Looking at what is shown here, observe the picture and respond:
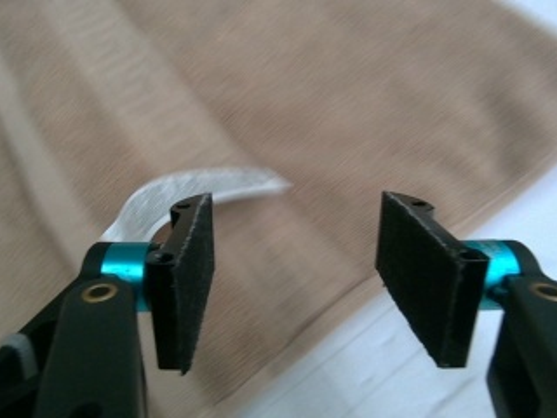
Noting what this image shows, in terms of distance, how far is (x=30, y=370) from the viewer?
6.1cm

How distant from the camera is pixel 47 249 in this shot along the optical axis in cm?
17.7

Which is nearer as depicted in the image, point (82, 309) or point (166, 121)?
point (82, 309)

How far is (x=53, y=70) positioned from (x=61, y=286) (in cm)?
14.9

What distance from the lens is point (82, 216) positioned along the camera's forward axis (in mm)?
186

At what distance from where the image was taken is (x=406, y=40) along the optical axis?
0.825 ft

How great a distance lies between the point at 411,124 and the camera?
0.714 feet

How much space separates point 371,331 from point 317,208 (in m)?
0.063

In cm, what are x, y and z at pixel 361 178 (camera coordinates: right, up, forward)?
(4.3, 1.6, 20.0)

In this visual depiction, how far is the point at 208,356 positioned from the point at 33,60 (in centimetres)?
22.4

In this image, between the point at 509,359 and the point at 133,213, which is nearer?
the point at 509,359

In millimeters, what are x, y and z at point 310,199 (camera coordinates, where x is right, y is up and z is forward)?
(16, 5, 193)

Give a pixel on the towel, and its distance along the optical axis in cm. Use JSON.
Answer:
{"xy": [307, 79], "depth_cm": 23.3}

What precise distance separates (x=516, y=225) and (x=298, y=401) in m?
0.134

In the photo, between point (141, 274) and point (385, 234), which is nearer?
point (141, 274)

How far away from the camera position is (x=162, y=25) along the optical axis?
0.258 metres

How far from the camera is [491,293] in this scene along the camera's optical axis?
0.078 metres

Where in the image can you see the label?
[211, 185]

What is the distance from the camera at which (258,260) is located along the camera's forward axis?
0.581ft
